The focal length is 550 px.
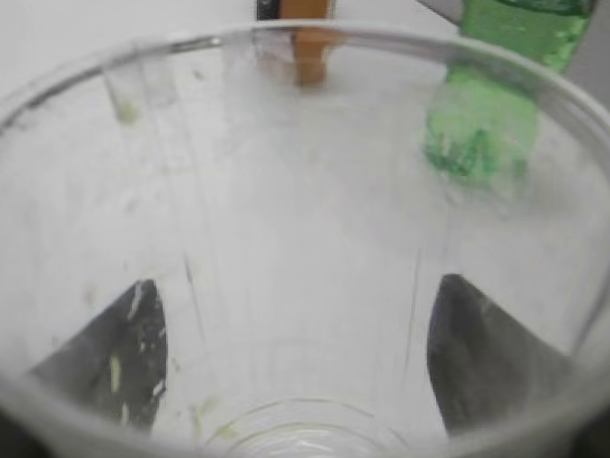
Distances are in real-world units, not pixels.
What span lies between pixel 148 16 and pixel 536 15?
0.306 meters

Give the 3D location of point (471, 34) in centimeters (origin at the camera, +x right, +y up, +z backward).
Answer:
(7.9, 9.2, -25.9)

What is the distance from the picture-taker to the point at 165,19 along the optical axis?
43.0cm

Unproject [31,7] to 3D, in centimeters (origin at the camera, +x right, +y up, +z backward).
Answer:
(-21.1, 17.1, -42.3)

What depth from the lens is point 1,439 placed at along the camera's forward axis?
66 mm

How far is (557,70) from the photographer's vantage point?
0.852ft

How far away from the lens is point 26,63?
13.93 inches

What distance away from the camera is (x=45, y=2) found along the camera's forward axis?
434 millimetres

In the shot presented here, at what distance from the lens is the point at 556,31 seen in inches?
9.63

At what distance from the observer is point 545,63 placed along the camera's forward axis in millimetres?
255

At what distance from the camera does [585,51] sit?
1.275 feet

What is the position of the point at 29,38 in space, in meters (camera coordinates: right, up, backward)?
(-0.192, 0.132, -0.382)

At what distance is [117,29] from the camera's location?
40.7 centimetres
